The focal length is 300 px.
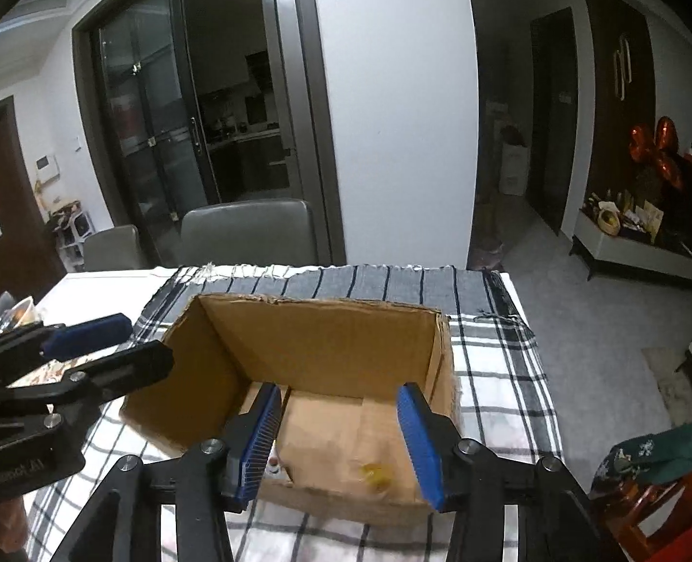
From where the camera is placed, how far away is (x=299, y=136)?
1318mm

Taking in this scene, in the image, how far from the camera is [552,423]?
0.846 feet

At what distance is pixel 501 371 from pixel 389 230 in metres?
1.073

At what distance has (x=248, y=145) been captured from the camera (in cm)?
308.6

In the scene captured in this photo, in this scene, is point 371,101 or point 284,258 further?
point 371,101

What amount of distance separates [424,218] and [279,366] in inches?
44.32

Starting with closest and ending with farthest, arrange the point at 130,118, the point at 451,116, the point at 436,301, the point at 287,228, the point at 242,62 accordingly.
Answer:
the point at 436,301, the point at 287,228, the point at 451,116, the point at 130,118, the point at 242,62

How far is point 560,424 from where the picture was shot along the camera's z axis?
883mm

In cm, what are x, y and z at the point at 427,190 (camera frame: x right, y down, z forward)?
(34.7, -39.2, 120.6)

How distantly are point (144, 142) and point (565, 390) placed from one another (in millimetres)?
2561

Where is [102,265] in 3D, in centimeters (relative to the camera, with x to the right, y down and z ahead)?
(-79.9, -7.4, 74.2)

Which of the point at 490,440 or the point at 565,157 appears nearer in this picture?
the point at 490,440

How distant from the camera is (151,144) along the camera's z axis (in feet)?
4.342

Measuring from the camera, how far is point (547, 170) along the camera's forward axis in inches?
88.59

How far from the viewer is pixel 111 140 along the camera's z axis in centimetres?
132.2

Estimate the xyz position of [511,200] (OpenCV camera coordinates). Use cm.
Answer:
(178.6, -91.1, 278.9)

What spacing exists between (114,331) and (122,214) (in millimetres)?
2087

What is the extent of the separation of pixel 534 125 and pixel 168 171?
328.9cm

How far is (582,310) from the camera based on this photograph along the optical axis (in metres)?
1.380

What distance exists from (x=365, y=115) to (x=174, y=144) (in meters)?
1.058

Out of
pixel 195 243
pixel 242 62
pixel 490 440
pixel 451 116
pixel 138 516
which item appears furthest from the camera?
pixel 242 62

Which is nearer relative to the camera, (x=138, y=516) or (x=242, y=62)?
(x=138, y=516)

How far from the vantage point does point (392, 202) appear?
4.164 ft
